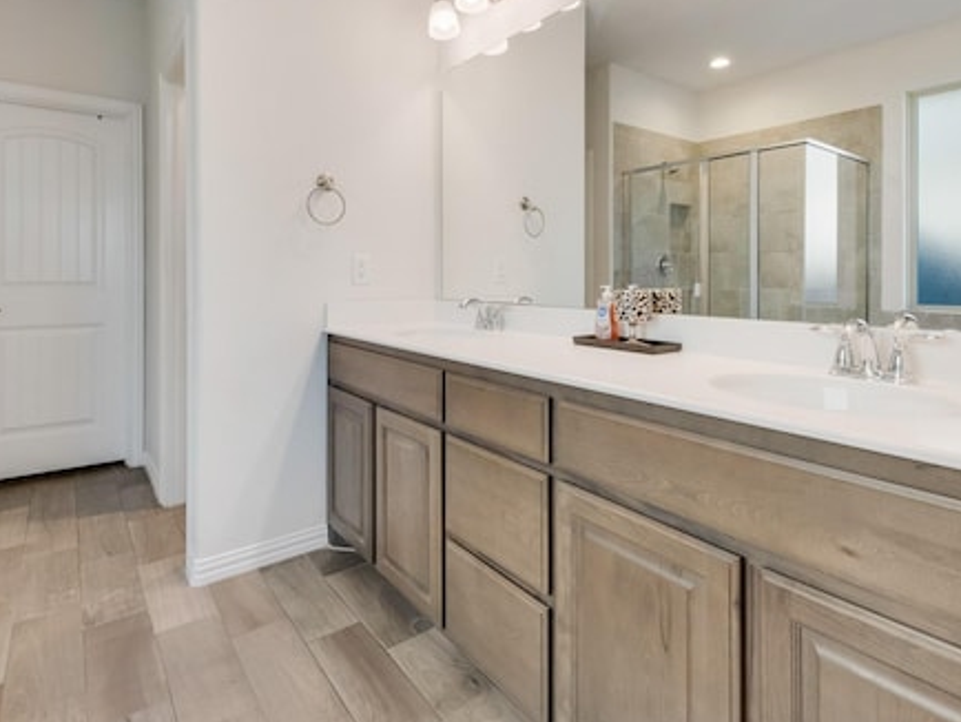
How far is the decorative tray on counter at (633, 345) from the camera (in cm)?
160.7
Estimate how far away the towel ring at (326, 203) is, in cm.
222.7
